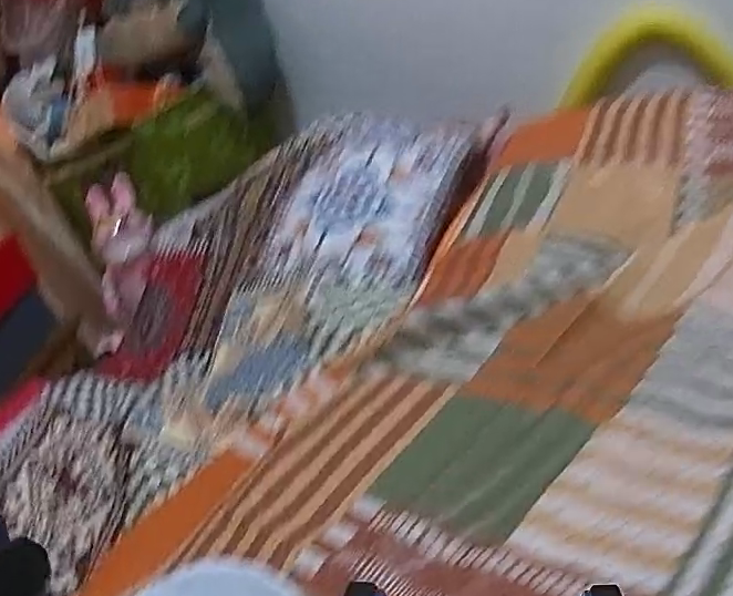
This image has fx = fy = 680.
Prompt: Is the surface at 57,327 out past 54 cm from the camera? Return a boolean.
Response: true

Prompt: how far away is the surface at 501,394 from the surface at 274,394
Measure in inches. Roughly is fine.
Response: 10 in

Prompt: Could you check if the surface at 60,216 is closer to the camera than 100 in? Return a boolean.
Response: true

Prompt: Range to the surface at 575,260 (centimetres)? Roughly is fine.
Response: 58 cm

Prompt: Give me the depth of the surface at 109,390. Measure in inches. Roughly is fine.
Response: 32 in

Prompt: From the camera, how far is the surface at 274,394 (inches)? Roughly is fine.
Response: 24 in

